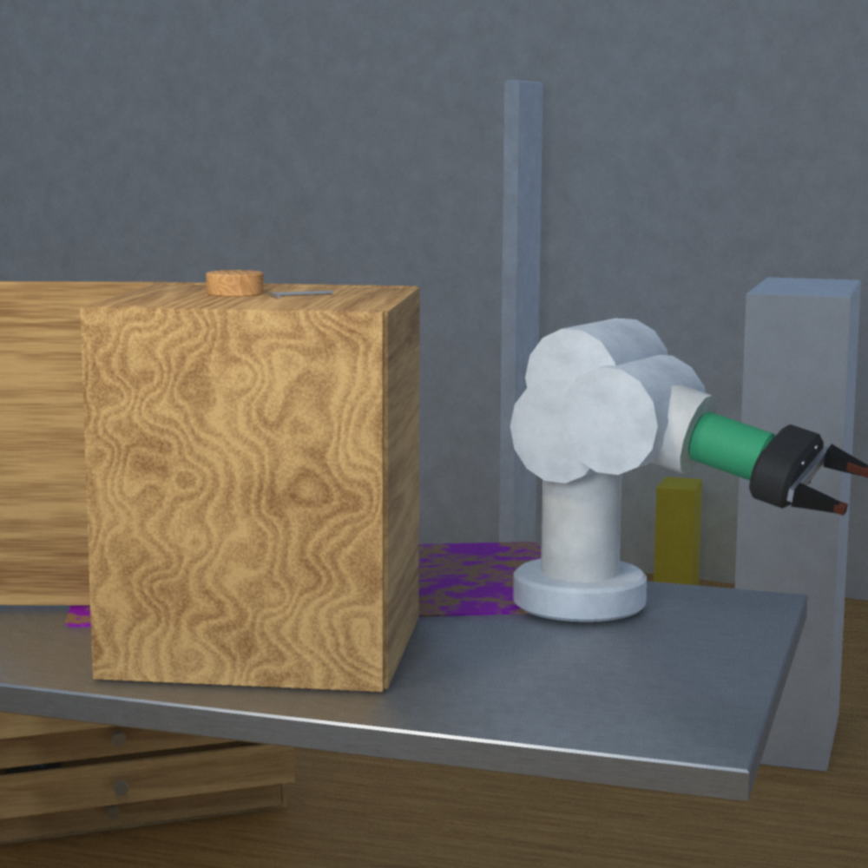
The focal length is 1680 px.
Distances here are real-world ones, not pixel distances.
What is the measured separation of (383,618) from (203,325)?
1.006 feet

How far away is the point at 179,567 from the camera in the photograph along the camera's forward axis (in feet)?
4.976

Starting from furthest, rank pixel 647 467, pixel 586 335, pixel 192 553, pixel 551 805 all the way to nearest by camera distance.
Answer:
pixel 647 467 > pixel 551 805 > pixel 586 335 > pixel 192 553

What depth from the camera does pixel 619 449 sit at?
5.425 ft

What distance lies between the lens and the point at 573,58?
4.847 metres

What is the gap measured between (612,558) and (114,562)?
0.533 meters

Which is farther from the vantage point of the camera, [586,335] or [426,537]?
[426,537]

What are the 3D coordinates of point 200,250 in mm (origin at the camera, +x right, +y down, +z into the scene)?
(-765, -603, 5511)

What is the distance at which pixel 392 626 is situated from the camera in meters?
1.546

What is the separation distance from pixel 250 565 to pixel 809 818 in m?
2.045

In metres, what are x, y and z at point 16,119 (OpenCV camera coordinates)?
(-1.429, -1.078, 5.751)

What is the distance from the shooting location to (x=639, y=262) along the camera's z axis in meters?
4.860

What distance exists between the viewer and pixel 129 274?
222.49 inches

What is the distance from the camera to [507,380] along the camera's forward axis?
15.008 feet

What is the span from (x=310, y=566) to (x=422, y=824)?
71.66 inches

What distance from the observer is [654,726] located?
1438 millimetres

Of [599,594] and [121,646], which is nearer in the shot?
[121,646]
